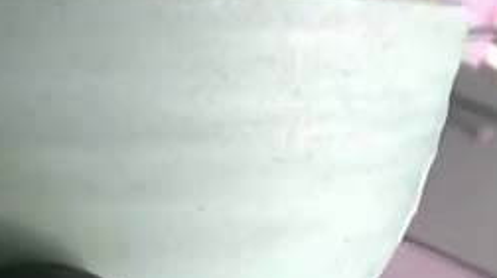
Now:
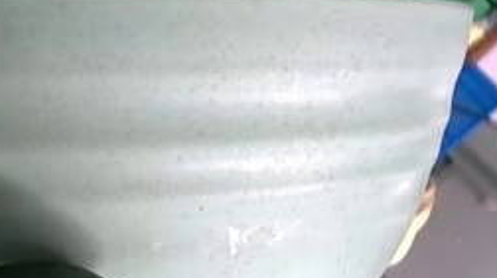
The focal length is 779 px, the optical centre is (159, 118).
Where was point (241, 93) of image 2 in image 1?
moved
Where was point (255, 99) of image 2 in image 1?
moved
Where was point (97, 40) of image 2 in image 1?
moved
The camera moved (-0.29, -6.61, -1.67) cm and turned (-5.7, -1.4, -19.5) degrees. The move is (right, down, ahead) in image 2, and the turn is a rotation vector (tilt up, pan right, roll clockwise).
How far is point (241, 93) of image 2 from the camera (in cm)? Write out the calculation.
Same point in image 1: it moved, so can't triangulate
Depth ≈ 9.3 cm
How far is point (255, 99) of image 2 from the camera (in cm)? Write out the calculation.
Same point in image 1: it moved, so can't triangulate
Depth ≈ 9.4 cm
